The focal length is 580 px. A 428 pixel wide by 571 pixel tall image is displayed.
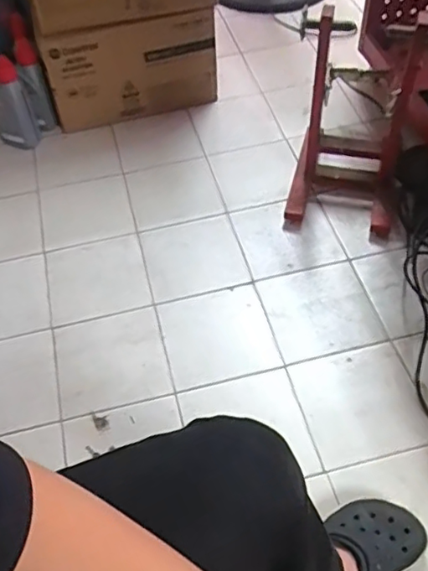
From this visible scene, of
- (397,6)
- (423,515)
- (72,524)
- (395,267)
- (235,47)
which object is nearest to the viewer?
(72,524)

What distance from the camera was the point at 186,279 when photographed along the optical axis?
1173mm

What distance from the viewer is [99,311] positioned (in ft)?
3.730

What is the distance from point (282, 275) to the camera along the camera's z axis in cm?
118.0

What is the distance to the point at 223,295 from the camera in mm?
1161

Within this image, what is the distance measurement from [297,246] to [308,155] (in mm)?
233

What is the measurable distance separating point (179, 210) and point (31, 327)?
1.375ft

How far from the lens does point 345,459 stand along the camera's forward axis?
3.062ft

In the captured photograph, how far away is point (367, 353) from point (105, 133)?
2.924ft

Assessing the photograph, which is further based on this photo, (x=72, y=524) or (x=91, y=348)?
(x=91, y=348)

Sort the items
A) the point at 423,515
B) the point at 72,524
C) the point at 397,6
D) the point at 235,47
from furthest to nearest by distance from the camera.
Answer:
1. the point at 235,47
2. the point at 397,6
3. the point at 423,515
4. the point at 72,524

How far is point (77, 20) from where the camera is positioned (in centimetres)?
128.2

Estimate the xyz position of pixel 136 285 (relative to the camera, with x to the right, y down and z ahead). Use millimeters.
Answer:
(-154, 0, 1156)

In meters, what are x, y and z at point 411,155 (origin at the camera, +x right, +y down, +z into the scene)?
(0.455, -0.299, 1.354)

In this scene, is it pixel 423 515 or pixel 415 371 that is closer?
pixel 423 515

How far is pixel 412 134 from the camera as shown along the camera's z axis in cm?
142.6

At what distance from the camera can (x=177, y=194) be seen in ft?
4.452

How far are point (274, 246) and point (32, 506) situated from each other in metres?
1.001

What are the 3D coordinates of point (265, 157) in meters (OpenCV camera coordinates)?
(0.131, -0.328, 1.499)

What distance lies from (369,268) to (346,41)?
770 millimetres

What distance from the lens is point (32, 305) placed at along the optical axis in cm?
113.7

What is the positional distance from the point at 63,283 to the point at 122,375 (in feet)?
0.810

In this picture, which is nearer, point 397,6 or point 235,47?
point 397,6
